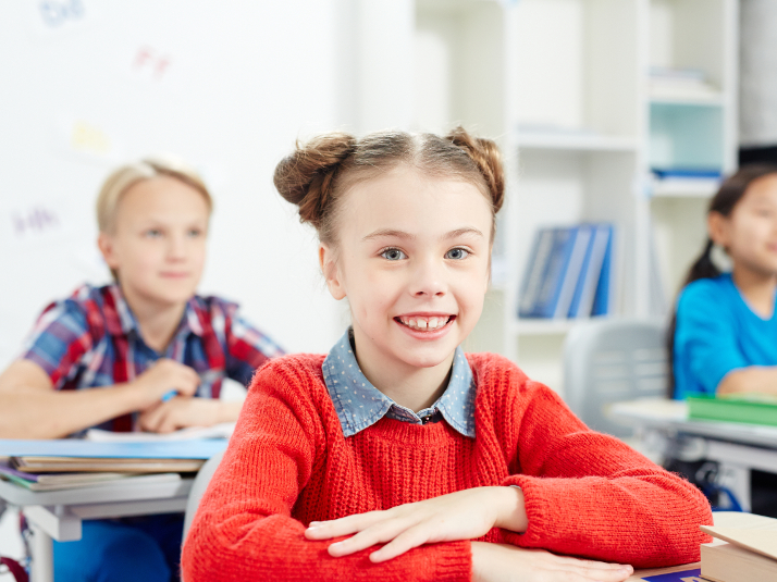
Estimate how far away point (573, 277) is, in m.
3.07
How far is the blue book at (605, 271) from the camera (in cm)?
309.6
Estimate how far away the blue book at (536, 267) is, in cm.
314.8
